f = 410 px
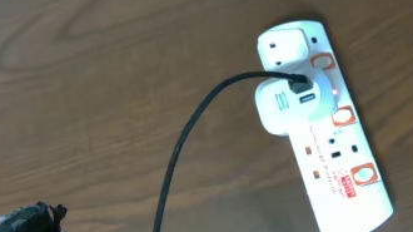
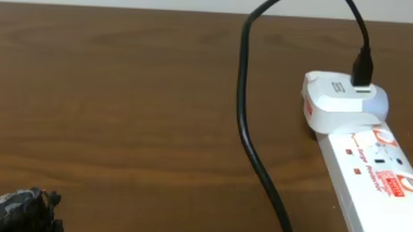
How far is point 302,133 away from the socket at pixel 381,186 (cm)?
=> about 10.0 centimetres
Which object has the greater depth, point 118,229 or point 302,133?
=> point 302,133
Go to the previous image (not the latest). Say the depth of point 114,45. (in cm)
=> about 49.2 centimetres
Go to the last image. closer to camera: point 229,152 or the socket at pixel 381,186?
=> the socket at pixel 381,186
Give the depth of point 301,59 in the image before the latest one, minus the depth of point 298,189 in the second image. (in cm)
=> 5.4 centimetres
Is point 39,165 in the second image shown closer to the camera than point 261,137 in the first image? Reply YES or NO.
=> YES
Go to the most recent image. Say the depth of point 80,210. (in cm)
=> about 30.9 centimetres
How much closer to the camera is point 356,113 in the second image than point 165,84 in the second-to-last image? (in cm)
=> 13.0 centimetres
